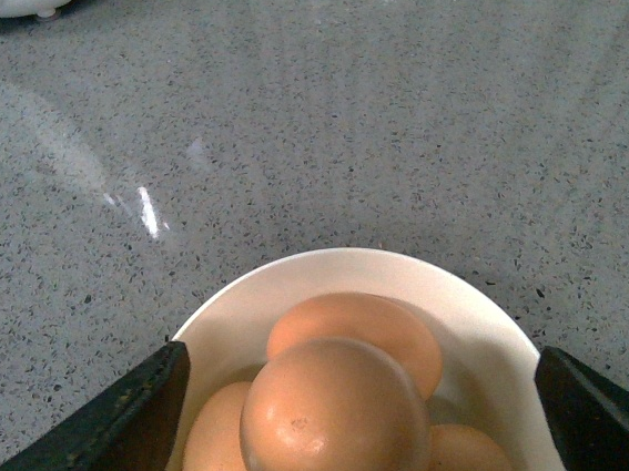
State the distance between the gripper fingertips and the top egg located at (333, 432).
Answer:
roughly 2.1cm
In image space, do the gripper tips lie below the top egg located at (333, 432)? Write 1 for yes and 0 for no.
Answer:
0
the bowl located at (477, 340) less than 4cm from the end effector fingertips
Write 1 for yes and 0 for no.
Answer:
0
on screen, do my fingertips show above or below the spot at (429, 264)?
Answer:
below
